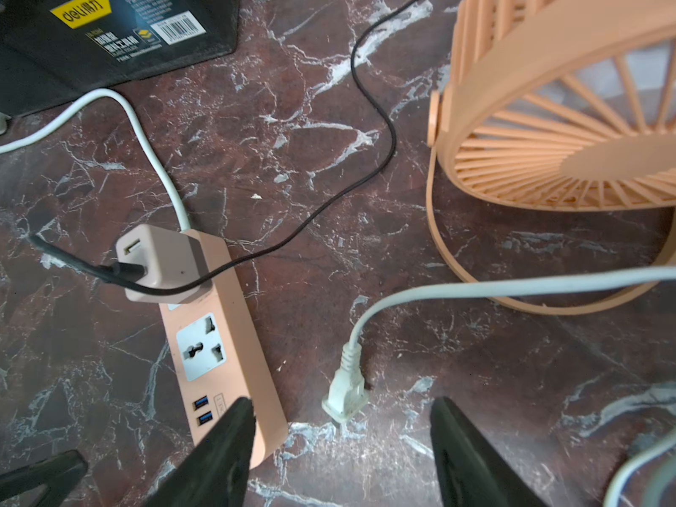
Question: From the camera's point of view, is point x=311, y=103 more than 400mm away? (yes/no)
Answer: no

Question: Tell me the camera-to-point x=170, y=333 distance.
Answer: Roughly 208mm.

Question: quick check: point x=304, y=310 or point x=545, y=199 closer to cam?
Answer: The nearer one is point x=545, y=199.

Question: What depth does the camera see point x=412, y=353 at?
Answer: Roughly 187mm.

